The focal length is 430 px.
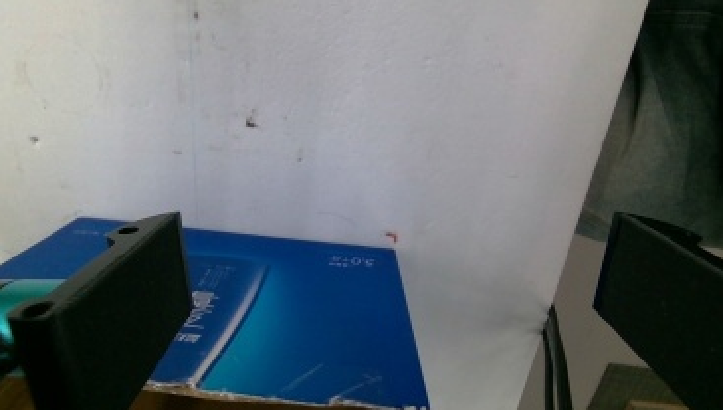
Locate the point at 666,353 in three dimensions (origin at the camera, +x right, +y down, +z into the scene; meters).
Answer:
(0.057, 0.028, 0.080)

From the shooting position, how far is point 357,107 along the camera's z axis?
0.298 m

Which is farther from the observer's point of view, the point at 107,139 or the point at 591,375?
the point at 591,375

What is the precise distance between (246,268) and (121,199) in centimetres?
11.7

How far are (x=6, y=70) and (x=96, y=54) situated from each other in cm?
6.1

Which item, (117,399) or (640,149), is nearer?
(117,399)

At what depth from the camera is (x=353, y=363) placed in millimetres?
207

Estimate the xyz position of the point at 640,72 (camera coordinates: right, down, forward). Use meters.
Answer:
(0.258, -0.123, 0.402)

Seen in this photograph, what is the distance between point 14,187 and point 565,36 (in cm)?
40.0

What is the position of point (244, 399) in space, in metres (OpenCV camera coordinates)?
(-0.050, 0.083, 0.179)

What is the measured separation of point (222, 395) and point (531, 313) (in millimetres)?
272

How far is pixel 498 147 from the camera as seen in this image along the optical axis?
312 millimetres

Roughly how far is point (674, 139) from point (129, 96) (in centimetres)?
44.7

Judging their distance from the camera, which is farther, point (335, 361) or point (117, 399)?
point (335, 361)

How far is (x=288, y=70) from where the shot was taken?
0.288 m

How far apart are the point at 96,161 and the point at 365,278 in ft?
0.684

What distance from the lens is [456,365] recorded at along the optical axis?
14.62 inches

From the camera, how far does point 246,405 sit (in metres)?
0.291

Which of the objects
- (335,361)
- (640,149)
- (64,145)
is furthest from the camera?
(640,149)

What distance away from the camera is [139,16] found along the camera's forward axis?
273 millimetres

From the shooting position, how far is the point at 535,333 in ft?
1.201

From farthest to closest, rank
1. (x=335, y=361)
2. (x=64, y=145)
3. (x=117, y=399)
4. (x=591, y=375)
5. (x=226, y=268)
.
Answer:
(x=591, y=375) > (x=64, y=145) > (x=226, y=268) > (x=335, y=361) > (x=117, y=399)

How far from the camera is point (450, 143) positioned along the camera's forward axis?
1.014ft
